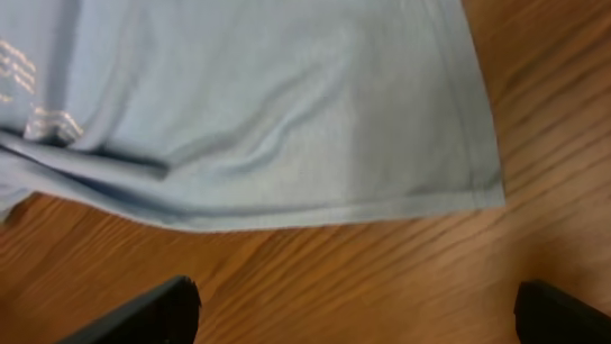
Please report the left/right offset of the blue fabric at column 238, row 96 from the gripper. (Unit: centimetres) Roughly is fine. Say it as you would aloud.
Seven centimetres to the left.

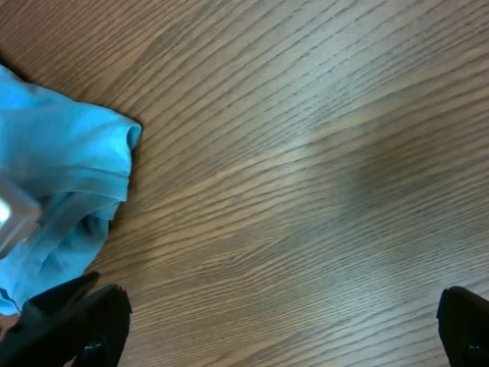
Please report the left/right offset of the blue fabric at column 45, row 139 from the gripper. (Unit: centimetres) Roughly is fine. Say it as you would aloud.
Twenty centimetres to the left.

